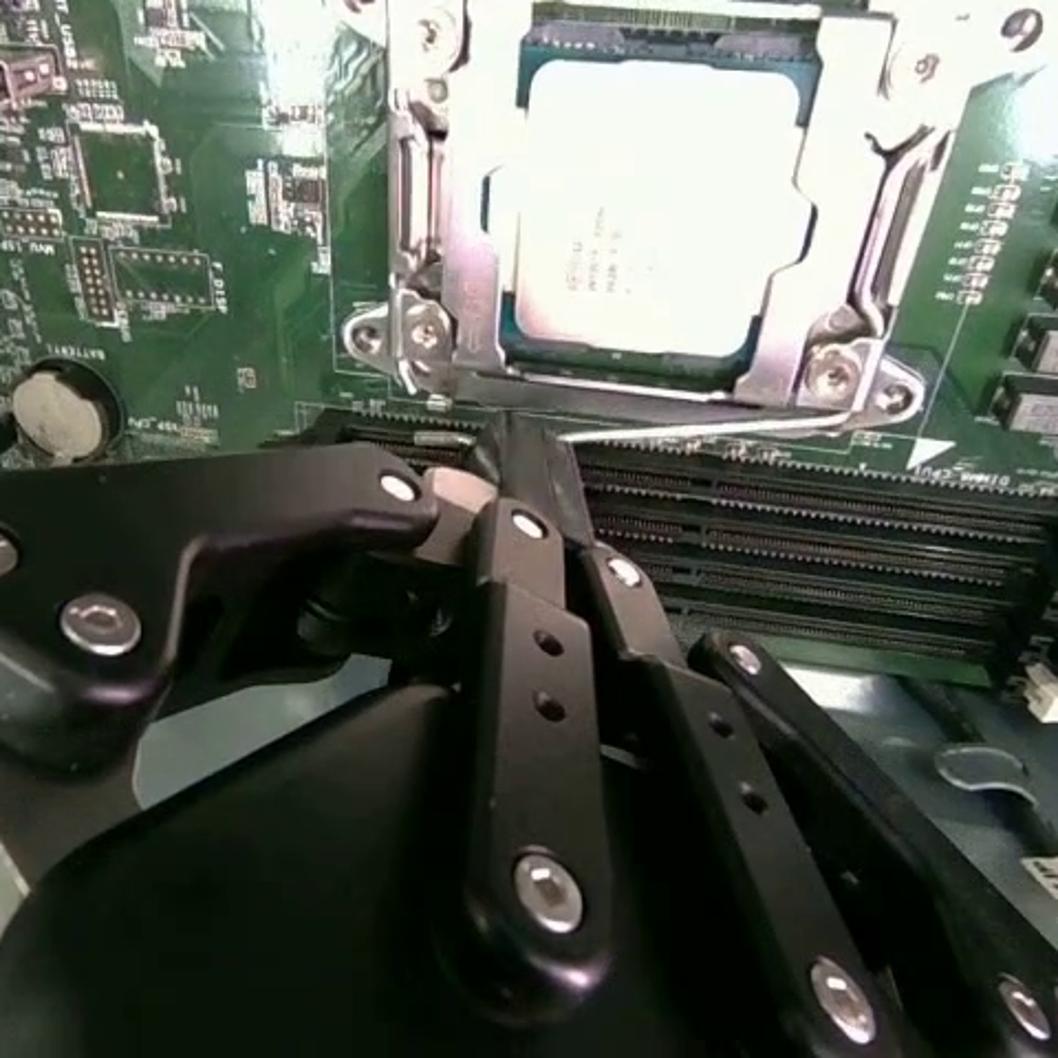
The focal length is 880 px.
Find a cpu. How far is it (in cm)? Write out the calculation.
Location: (655, 203)
Edges: (653, 354), (674, 64)
Span in pixels = sqrt((674 - 653)^2 + (354 - 64)^2) = 291 px
Real span: about 4.4 cm
Depth = focal length * real span / span in pixels = 880 * 4.4 / 291 = 13.3 cm
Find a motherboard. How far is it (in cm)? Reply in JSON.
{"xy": [197, 221], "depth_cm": 15.8}
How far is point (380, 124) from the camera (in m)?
0.14
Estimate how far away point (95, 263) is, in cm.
16.7
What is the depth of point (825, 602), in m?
0.17
